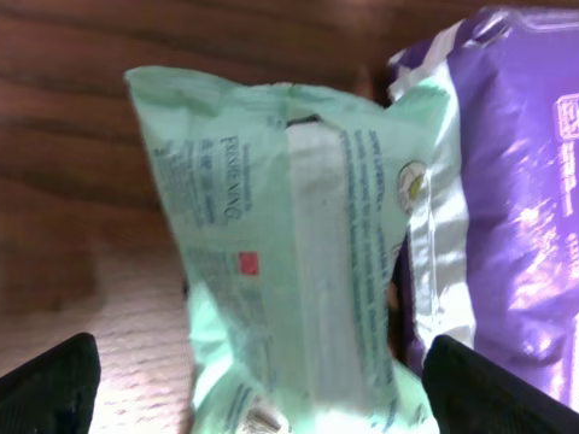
<question>If the packet at <285, 160> were pushed toward the right edge of the photo, would it get horizontally farther from the purple pack at <524, 248>?</question>
<answer>No.</answer>
<question>In an unaltered print of this photo, which half, right or left, should you tell a friend to check for the purple pack at <524, 248>?</question>
<answer>Right.</answer>
